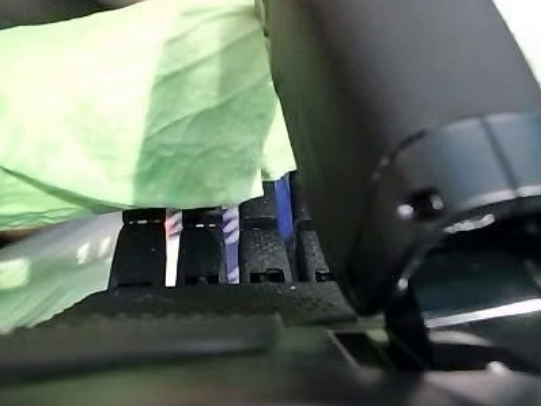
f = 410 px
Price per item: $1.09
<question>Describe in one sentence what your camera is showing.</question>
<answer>A pale green, cloth-like sheet lies over a dark surface with a few thin coloured strips, beside a large black part on the right.</answer>
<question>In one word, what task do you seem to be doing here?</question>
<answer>Handling</answer>
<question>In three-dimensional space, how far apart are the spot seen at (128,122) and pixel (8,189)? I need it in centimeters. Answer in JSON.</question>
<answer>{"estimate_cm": 4.4}</answer>
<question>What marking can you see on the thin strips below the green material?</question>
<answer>Two of the thin strips have slanted stripes on them.</answer>
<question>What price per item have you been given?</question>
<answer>$1.09 per item</answer>
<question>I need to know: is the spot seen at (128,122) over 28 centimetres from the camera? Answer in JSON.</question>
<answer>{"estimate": false}</answer>
